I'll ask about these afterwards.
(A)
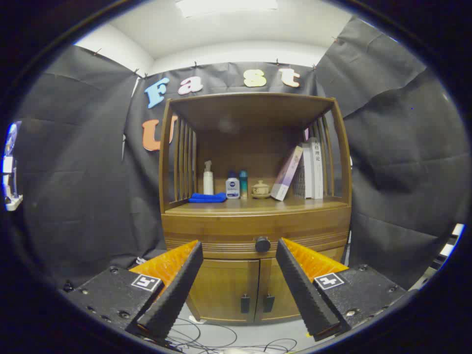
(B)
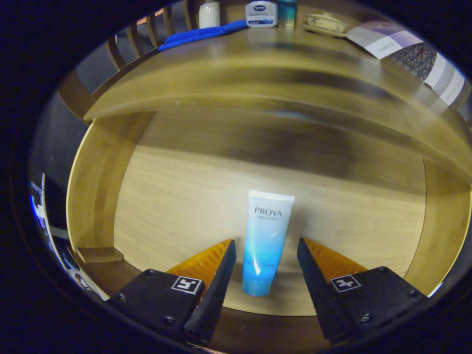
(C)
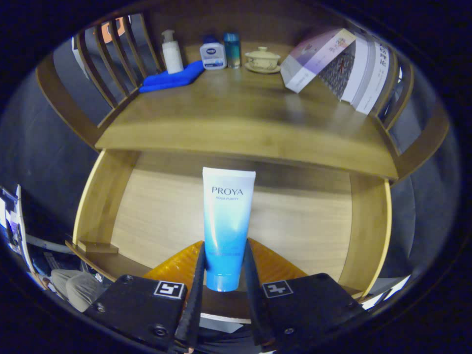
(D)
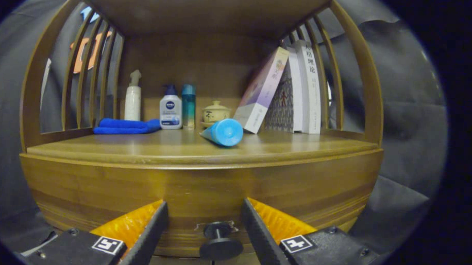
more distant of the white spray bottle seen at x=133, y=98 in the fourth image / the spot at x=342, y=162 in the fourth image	the white spray bottle seen at x=133, y=98 in the fourth image
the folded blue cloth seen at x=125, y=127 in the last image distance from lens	30 cm
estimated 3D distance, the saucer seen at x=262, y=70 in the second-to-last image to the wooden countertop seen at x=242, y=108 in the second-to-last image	18 cm
